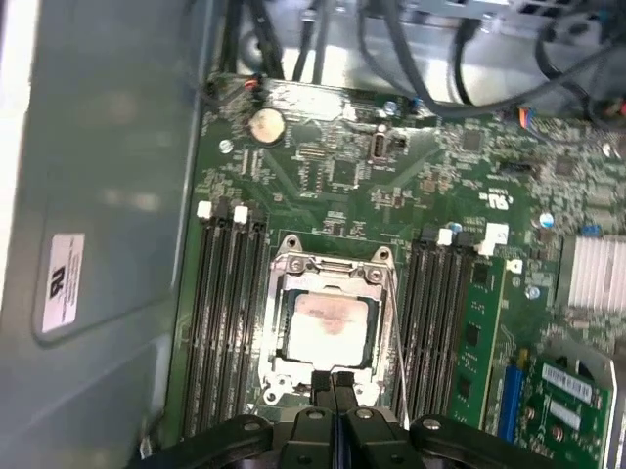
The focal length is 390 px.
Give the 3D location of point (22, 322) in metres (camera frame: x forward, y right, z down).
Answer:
(0.106, -0.080, 0.023)

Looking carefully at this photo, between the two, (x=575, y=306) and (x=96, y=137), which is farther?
(x=575, y=306)

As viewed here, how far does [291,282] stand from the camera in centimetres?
22.5

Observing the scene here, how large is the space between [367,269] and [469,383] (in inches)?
3.29

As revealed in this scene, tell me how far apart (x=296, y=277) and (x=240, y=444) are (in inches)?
5.11

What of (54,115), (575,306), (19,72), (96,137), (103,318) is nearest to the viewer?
(19,72)

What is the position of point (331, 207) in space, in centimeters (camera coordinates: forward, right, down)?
(23.2, 1.2, -1.9)

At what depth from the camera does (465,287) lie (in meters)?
0.226

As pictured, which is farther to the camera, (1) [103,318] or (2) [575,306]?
(2) [575,306]

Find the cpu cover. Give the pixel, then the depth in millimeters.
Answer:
[332,273], 226 millimeters

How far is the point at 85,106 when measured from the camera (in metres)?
0.119

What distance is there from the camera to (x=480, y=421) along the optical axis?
202 mm

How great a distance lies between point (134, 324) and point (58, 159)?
96 millimetres

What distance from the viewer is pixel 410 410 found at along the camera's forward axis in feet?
0.757

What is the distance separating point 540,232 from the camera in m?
0.232

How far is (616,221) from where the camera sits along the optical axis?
0.233 metres

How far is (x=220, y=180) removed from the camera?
23.2 cm

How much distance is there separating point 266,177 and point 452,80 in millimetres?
133
